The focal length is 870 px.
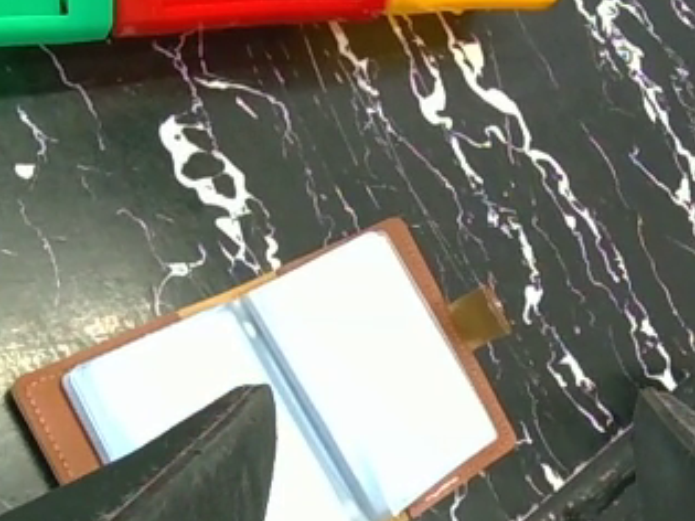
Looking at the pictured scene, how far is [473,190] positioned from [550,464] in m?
0.131

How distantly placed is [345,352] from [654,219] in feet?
0.792

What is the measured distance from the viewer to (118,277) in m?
0.300

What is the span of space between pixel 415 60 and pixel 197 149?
132mm

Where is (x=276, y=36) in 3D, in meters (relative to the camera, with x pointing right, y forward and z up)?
(-0.028, 0.376, 0.094)

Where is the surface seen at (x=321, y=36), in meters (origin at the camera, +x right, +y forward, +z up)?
(-0.010, 0.390, 0.098)

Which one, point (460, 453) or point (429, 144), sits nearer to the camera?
point (460, 453)

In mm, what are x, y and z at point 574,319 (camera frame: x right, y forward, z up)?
(110, 409, -28)

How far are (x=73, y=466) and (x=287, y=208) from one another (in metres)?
0.129

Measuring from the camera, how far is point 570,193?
443 mm

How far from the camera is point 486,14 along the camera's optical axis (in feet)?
1.507

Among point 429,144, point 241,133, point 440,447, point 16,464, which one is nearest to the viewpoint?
point 16,464

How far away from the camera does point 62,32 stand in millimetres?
288

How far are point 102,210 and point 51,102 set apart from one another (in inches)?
1.63

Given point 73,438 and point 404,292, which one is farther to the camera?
point 404,292

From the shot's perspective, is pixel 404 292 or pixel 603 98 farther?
pixel 603 98

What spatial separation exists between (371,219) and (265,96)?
0.066 meters

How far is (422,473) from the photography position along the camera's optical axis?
314 mm

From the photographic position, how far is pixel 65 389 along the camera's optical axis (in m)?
0.270

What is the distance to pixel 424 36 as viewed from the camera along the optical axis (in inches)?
16.77

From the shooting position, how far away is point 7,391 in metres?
0.269

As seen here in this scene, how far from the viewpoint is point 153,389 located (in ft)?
0.917

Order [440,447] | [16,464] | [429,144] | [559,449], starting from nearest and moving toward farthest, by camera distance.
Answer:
1. [16,464]
2. [440,447]
3. [559,449]
4. [429,144]
